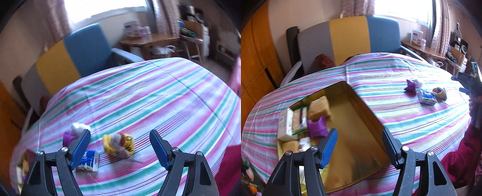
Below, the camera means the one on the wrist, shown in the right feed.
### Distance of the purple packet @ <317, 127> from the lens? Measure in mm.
205 mm

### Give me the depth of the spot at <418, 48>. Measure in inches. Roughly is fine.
31 in

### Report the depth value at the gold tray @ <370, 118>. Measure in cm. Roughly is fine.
23 cm

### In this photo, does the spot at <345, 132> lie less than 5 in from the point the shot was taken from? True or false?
false

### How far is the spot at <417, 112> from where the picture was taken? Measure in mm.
261 mm

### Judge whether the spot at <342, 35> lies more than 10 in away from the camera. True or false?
true

